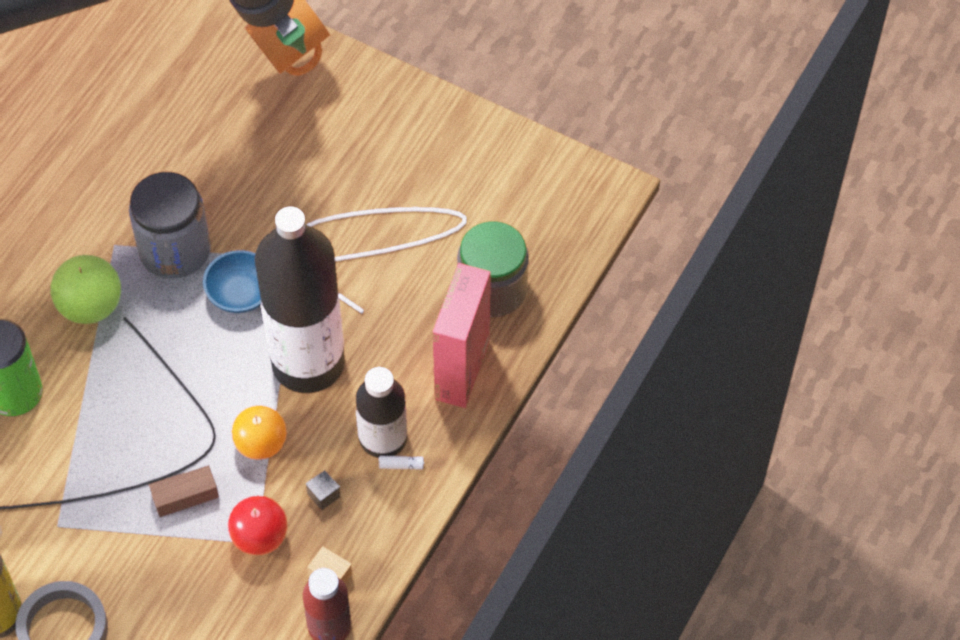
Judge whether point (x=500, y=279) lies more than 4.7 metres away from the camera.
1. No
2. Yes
1

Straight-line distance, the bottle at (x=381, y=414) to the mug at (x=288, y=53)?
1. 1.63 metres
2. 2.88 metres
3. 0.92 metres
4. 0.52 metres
4

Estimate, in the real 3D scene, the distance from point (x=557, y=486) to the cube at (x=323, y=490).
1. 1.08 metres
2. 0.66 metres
2

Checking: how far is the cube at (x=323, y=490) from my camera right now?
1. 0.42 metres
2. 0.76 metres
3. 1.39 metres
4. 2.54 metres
4

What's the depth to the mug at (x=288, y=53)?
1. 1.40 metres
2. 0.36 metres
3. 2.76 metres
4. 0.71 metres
3

